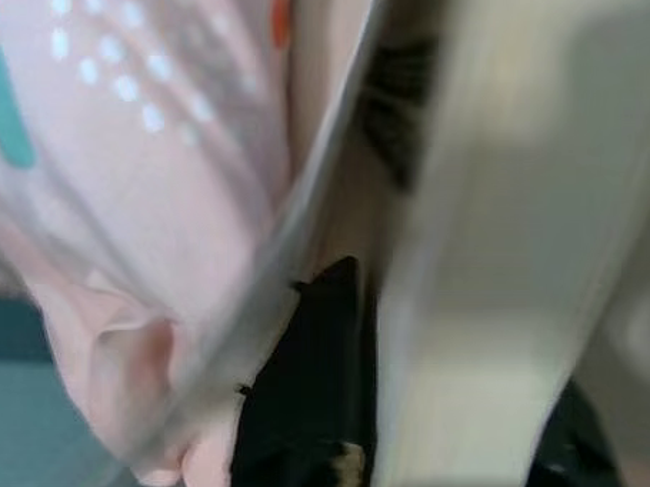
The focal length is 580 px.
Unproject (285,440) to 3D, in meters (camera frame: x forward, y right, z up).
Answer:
(0.066, -0.004, -0.022)

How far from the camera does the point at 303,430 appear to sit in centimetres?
6.7

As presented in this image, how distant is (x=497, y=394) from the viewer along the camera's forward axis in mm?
63

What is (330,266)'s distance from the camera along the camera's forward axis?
0.09m

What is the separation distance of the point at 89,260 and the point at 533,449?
0.15 meters

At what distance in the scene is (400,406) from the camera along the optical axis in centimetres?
6.6

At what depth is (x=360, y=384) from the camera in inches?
2.85

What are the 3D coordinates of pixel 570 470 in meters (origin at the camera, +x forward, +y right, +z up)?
(0.064, 0.027, -0.025)

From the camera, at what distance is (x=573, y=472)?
6.4 cm

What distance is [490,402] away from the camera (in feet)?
0.21

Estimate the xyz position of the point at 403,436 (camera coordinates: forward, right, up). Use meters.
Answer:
(0.065, 0.009, -0.021)

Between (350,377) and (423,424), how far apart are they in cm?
1.1

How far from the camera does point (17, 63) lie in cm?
17.3

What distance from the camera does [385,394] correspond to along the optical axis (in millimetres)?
69
